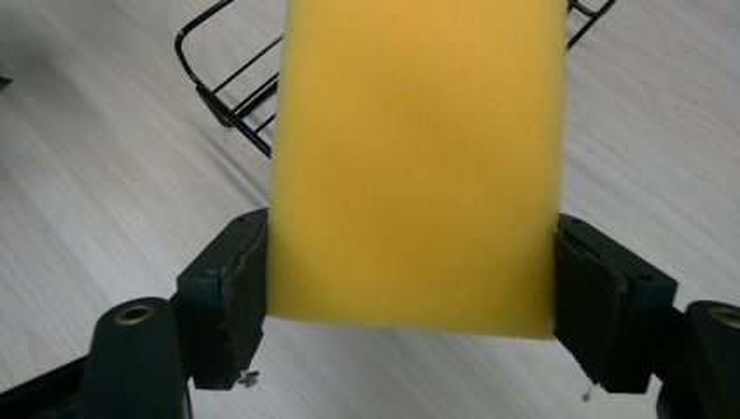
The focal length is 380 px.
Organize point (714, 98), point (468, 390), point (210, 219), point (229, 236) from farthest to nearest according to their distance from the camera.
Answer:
1. point (714, 98)
2. point (210, 219)
3. point (468, 390)
4. point (229, 236)

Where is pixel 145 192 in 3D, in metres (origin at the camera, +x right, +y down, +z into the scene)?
(-0.132, -0.010, 0.223)

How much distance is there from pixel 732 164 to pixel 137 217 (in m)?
0.356

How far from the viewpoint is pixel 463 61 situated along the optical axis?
0.284 feet

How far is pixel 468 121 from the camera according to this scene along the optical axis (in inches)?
3.39

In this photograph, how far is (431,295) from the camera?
0.086 meters

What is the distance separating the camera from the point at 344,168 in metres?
0.088

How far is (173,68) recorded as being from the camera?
0.251 m

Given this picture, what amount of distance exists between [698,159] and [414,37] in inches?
9.37

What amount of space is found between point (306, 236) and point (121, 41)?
0.859ft

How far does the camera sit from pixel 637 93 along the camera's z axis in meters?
0.245

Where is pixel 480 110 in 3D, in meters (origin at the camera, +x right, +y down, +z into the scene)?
(0.025, -0.022, 0.086)

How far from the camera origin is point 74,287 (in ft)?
0.673

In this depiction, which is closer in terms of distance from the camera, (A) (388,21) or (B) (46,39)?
(A) (388,21)

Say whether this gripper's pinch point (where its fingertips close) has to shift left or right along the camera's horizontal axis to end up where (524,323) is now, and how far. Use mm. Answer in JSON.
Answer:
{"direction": "right", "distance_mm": 26}

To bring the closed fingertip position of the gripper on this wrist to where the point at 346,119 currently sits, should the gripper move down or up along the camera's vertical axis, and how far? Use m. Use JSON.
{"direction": "up", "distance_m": 0.027}

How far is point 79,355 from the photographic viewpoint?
19.4 cm

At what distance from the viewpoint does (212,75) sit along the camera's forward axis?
0.816 feet

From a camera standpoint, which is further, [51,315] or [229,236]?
[51,315]

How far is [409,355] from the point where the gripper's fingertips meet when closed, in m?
0.106

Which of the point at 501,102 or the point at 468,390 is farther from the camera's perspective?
the point at 468,390

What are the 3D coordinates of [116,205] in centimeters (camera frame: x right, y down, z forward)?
(-14.8, -0.2, 22.1)

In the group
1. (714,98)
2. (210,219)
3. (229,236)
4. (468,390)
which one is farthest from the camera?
(714,98)

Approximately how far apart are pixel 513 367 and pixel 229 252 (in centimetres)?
17.1

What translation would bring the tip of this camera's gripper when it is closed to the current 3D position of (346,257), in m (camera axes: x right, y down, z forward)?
(-0.014, 0.005, -0.025)

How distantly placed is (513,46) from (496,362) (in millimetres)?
160

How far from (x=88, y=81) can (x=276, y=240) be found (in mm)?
247
